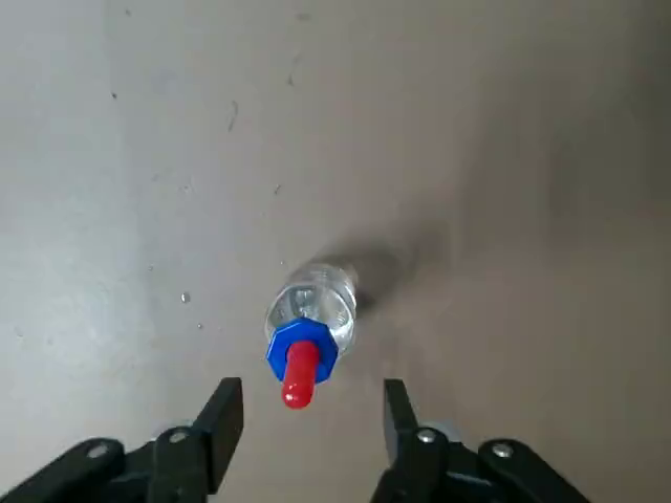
In reality, the red dropper seen at (304, 351) is 1.3 cm wide.
Measured from the camera, the red dropper seen at (304, 351) is 19.8 cm away.
